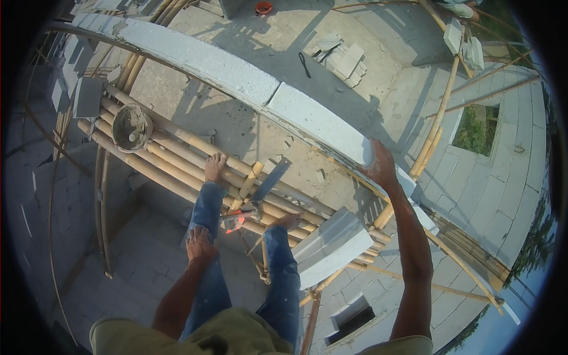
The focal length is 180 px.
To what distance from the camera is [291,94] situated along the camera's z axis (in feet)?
1.332

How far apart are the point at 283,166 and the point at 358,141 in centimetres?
55.5

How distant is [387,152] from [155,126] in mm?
1051

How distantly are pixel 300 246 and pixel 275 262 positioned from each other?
41.6 centimetres

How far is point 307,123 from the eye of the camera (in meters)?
0.437

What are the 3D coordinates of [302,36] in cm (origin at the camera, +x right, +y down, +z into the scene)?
(28.4, -222.1, 226.7)

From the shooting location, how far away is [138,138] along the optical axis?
2.207 feet

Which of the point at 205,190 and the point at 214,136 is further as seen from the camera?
the point at 214,136

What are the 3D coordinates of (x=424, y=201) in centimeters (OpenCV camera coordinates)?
(129.8, 23.0, 132.2)

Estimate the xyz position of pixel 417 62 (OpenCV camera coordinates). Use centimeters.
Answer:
(236.8, -205.0, 212.4)

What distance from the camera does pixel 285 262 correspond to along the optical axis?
736mm

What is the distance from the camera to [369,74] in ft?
8.391

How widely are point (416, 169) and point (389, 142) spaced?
1.114 metres

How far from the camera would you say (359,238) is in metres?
0.945

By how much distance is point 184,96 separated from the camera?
214.6cm

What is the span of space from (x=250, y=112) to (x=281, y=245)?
6.897 ft

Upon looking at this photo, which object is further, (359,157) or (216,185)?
(216,185)

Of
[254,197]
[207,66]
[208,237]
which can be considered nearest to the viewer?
[207,66]

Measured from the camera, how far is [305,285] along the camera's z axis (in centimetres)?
104.3

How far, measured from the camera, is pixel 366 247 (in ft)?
3.319

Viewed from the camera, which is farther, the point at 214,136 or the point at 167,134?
the point at 214,136

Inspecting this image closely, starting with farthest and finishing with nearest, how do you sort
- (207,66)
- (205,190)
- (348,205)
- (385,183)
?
(348,205) > (205,190) > (385,183) > (207,66)

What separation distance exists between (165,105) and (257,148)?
63.43 inches
